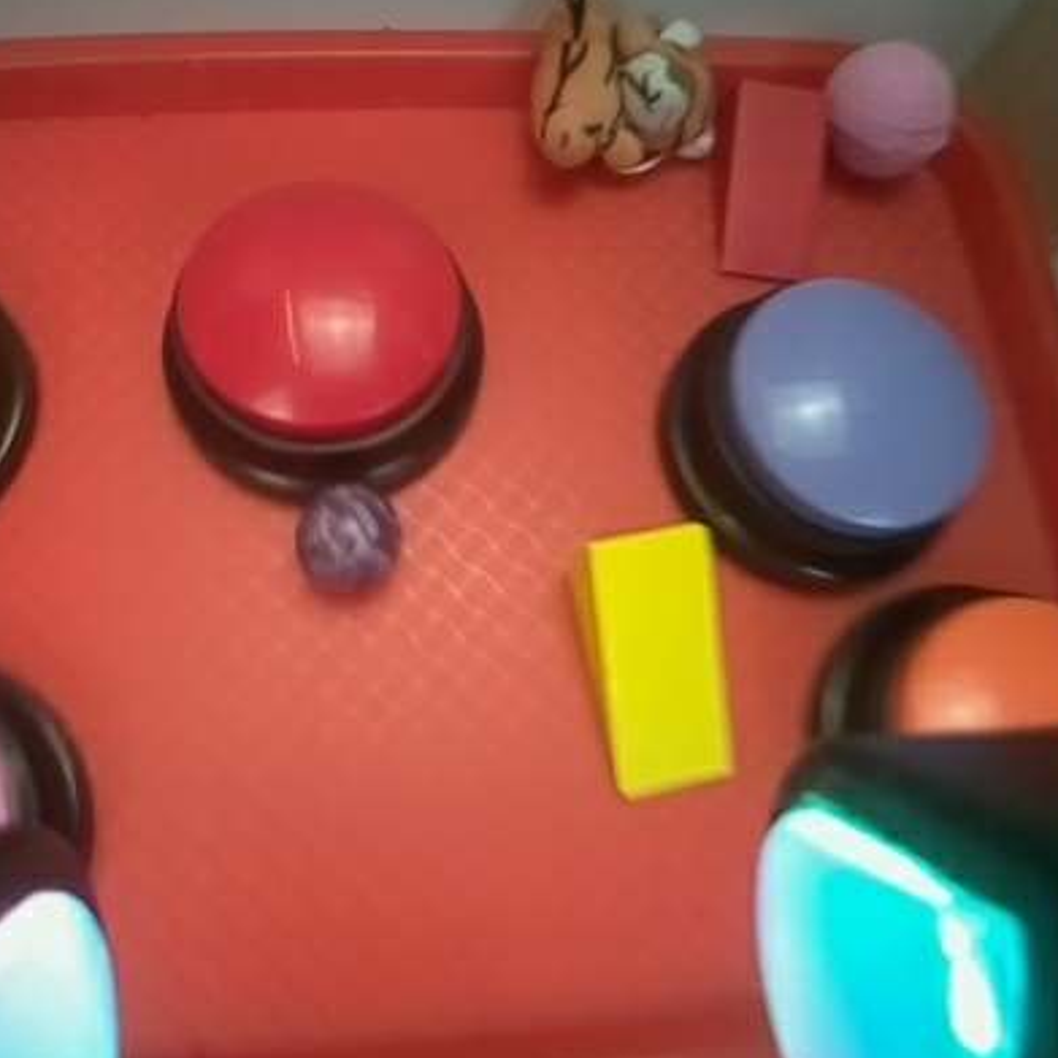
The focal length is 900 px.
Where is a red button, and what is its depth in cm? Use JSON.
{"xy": [320, 293], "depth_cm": 21.4}
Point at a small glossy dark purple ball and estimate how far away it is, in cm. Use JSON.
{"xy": [353, 534], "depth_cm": 21.3}
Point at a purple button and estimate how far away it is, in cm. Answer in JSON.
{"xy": [856, 401], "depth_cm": 21.8}
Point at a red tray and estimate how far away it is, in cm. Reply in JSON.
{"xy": [399, 921], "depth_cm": 21.4}
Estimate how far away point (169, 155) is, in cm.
26.7
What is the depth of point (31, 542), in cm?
23.1
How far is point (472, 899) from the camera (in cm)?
21.6
